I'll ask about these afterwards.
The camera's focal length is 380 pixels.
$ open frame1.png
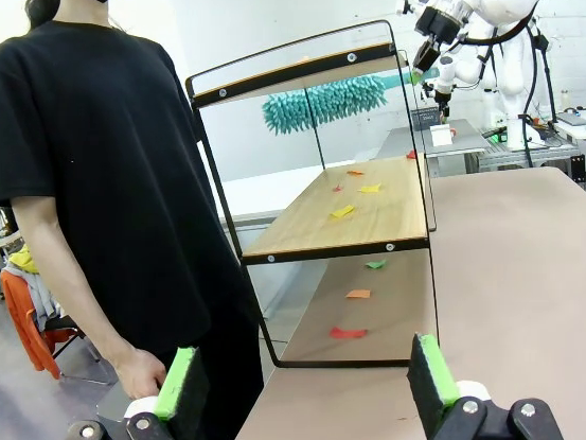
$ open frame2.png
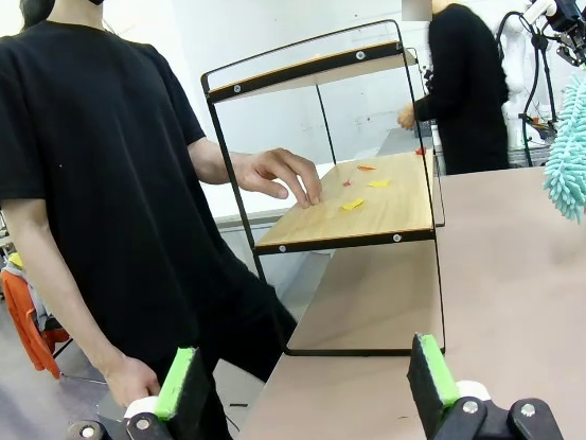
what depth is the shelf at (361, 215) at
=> It's roughly 44.5 centimetres from the lens.
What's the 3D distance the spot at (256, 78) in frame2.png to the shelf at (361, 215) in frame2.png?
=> 19.5 centimetres or so.
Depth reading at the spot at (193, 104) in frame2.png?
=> The camera is 196.4 centimetres from the spot at (193, 104) in frame2.png.
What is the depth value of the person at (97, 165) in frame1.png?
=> Estimated at 50.7 centimetres.
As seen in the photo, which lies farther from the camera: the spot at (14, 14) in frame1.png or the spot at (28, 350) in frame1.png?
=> I think the spot at (14, 14) in frame1.png.
